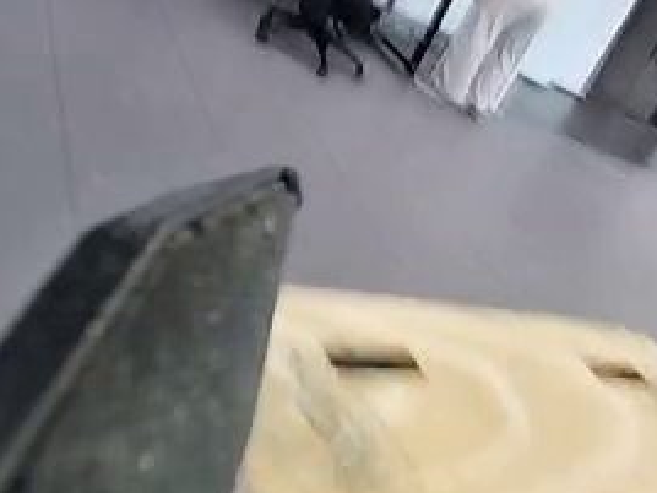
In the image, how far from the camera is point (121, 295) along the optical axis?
6.7 centimetres

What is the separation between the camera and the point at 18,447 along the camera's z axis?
5.7 cm

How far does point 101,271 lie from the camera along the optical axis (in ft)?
0.231

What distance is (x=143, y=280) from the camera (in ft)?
0.228

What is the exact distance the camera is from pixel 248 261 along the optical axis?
89mm

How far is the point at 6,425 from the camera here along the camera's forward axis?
0.058 metres

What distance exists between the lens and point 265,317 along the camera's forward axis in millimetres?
96

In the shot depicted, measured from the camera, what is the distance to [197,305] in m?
0.078

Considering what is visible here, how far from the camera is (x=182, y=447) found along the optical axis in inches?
3.01
